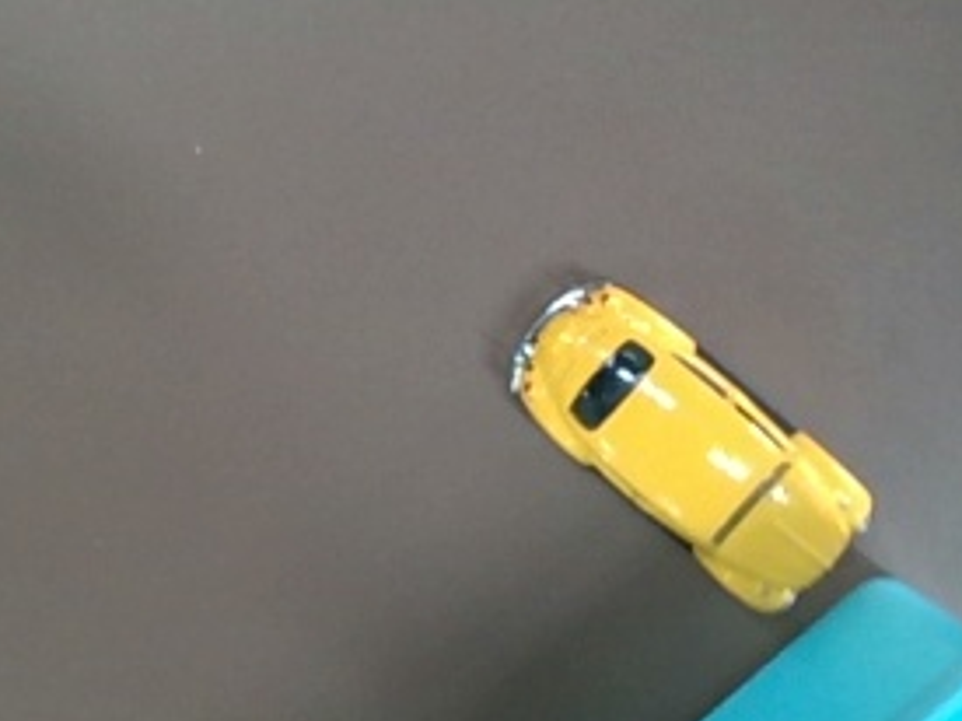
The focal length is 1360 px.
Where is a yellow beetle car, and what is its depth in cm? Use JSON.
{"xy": [610, 376], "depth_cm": 36.7}
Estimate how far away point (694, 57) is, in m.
0.378
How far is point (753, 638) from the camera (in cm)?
40.7
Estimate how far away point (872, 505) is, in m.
0.399
